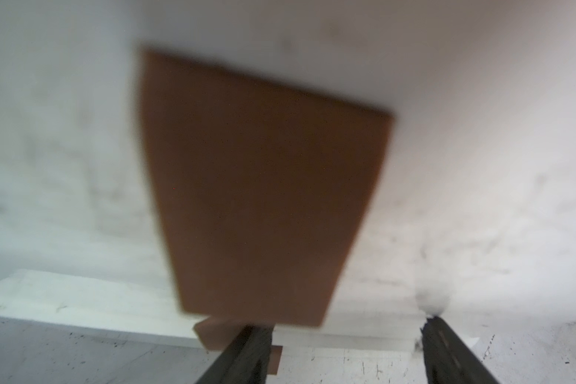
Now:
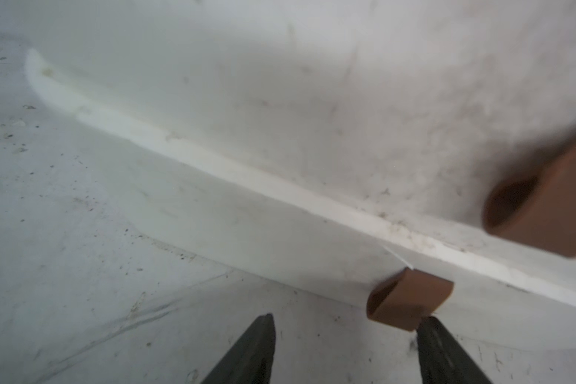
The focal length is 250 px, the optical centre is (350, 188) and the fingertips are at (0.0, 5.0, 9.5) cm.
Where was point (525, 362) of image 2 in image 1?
[403, 367]
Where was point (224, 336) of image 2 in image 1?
out of view
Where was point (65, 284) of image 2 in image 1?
out of view
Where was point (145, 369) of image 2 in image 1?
out of view
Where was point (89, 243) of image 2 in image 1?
[42, 351]
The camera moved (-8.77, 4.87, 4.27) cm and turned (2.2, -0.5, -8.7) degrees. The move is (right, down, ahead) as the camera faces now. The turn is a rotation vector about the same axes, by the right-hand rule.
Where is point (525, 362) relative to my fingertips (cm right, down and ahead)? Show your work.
In image 1: (403, 367)
Lens distortion: small
With the camera's turn undone = (403, 367) rotated by (-2.2, 0.5, 8.7) degrees = (378, 389)
Shift in x = 378 - 525 = -147 px
Pixels from centre = 378 - 350 = 28 px
Depth = (focal length * move right - pixels from centre * move ahead) / shift = (250 * (-8.77) - 28 * 4.27) / (-147) = (-2192.5 - 119.56) / (-147) = -2312.06 / (-147) = 15.7 cm
Right of the camera ~ 11.0 cm
Down from the camera ~ 10.3 cm
From the fingertips = (right, down, depth) - fingertips = (11.0, 10.3, 15.7) - (0.0, 5.0, 9.5) = (11.0, 5.3, 6.2) cm
Between the fingers? no
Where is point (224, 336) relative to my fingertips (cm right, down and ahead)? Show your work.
In image 1: out of view, so can't triangulate
Estimated depth ~ 11.3 cm
Right of the camera ~ -5.7 cm
Down from the camera ~ 6.3 cm
From the fingertips = (right, down, depth) - fingertips = (-5.7, 6.3, 11.3) - (0.0, 5.0, 9.5) = (-5.7, 1.3, 1.8) cm
Between the fingers? no
